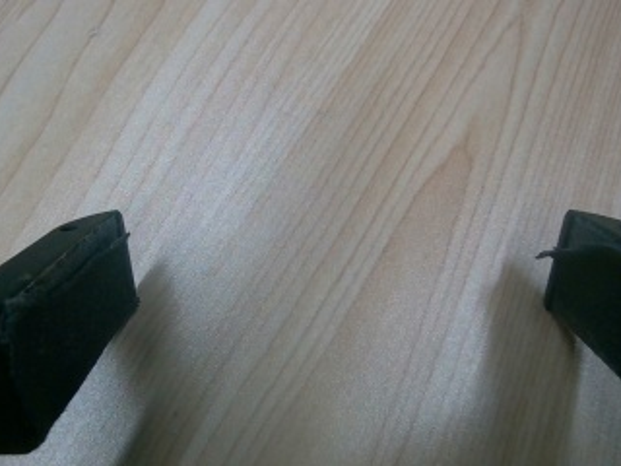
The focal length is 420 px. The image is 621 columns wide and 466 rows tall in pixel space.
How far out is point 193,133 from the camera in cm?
11.5

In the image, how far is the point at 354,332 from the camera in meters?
0.096

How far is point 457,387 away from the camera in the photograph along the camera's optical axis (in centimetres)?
9.2

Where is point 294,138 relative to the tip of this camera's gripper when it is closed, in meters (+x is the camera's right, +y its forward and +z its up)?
(-0.014, 0.003, 0.028)

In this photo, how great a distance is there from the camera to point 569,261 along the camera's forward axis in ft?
0.267

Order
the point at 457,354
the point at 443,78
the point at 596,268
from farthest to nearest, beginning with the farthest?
the point at 443,78
the point at 457,354
the point at 596,268

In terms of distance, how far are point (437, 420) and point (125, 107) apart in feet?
0.369

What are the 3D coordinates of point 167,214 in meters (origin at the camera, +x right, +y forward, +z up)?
(-0.036, 0.106, 0.005)

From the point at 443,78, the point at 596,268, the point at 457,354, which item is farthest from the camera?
the point at 443,78

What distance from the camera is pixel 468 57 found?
12.5 cm

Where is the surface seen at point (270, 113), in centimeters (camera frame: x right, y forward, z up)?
(-1.1, 11.7, 3.3)

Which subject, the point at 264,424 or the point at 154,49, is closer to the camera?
the point at 264,424

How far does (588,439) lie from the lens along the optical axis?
88 mm

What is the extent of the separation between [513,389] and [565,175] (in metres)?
0.058

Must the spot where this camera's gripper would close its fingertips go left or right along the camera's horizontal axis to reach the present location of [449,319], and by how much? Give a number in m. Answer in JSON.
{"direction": "right", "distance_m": 0.023}

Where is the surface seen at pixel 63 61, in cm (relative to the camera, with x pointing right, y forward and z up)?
(-7.3, 12.4, 5.1)

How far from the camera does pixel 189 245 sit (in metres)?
0.103

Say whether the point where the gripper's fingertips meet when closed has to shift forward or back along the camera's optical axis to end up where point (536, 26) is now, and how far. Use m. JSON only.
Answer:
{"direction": "forward", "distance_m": 0.019}

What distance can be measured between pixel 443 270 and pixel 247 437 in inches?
2.29

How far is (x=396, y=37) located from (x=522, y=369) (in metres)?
0.099

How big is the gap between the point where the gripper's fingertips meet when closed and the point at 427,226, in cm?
2.1

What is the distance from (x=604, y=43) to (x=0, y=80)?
7.11 inches

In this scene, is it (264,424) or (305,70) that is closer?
(264,424)

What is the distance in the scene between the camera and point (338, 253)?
0.337 ft

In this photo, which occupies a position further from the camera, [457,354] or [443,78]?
[443,78]

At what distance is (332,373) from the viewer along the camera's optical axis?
92 millimetres
